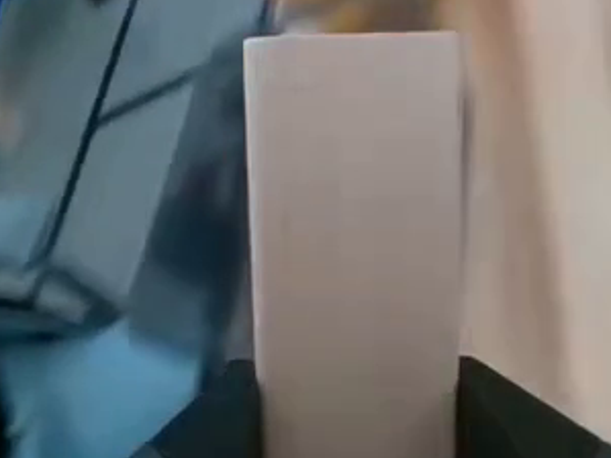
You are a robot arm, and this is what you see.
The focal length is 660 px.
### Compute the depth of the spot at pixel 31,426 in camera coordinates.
About 65.1 cm.

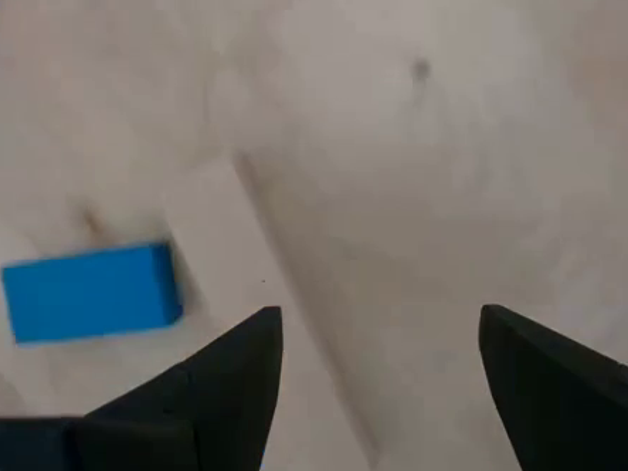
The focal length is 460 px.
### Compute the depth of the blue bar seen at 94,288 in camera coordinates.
About 16.0 cm.

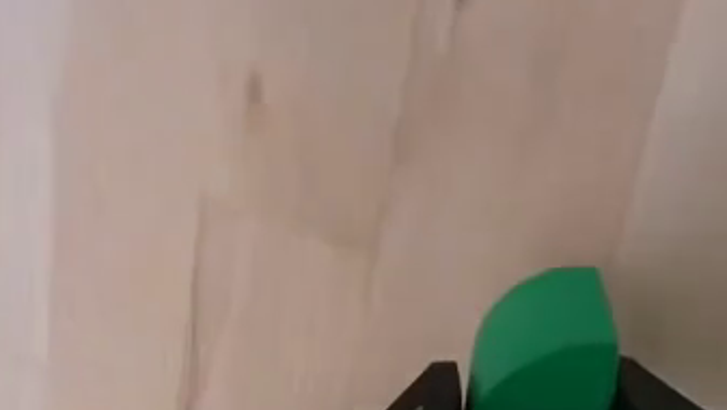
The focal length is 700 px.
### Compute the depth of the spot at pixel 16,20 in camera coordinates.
About 18.8 cm.

